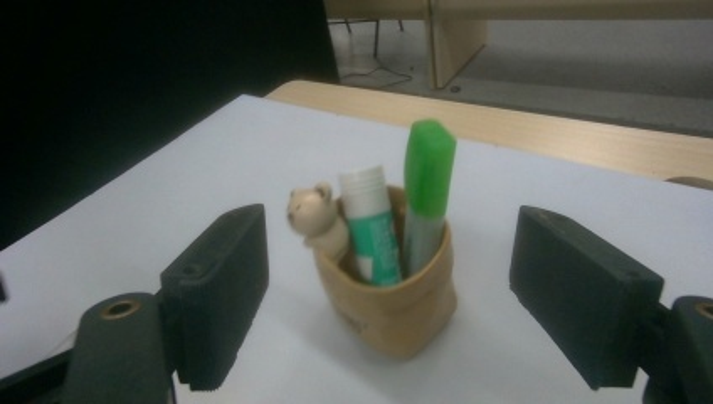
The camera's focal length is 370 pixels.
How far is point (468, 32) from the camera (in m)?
1.777
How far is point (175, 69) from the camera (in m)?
0.882
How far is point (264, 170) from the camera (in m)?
0.395
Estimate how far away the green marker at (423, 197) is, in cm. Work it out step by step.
Physical size ~ 2.0 cm
Opposite edges: (405, 195), (447, 201)
Apparent size = sqrt((447 - 405)**2 + (201 - 195)**2) = 42 px
Distance from the camera = focal length * physical size / apparent size = 370 * 2.0 / 42 = 17.6 cm
